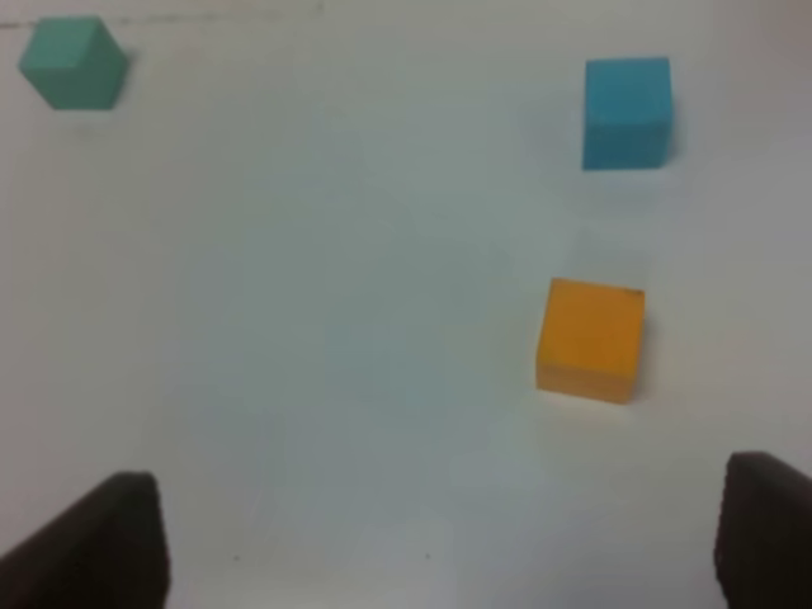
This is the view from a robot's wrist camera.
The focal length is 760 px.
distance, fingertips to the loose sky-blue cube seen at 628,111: 294 millimeters.
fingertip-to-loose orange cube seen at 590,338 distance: 216 millimeters.
